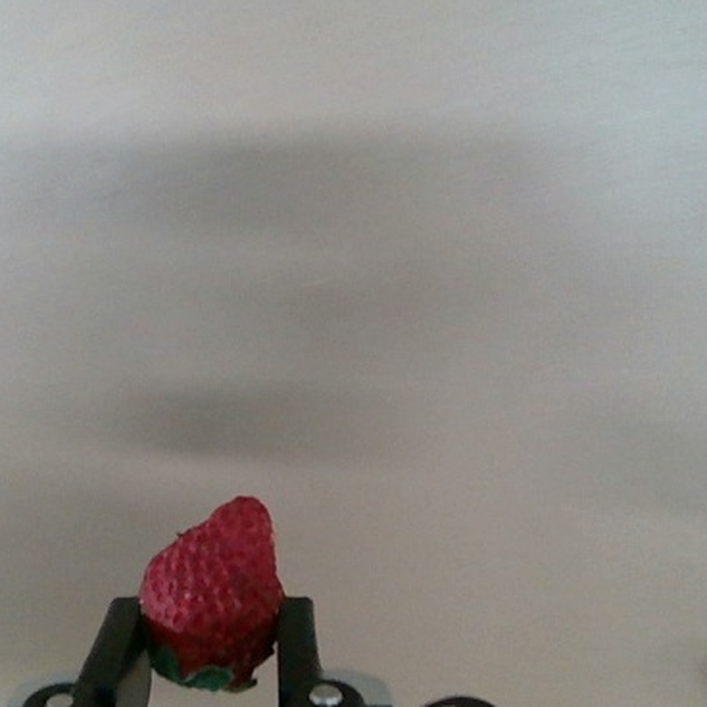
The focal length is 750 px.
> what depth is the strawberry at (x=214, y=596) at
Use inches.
Roughly 5.7 inches from the viewpoint.
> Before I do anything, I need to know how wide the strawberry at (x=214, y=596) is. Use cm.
Roughly 2.8 centimetres.
